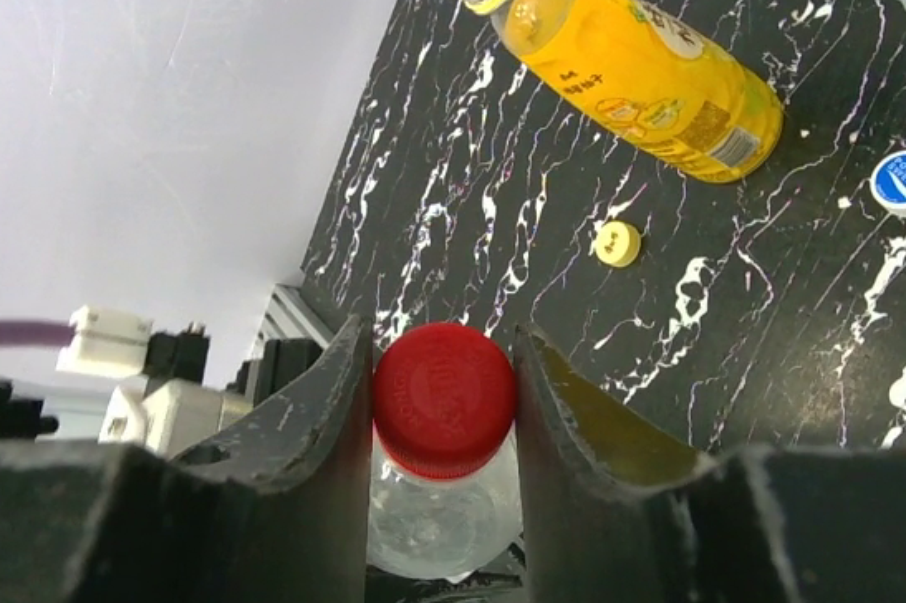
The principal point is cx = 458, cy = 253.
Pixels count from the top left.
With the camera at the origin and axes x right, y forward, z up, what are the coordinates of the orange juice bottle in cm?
(10.0, 31.5, 8.0)

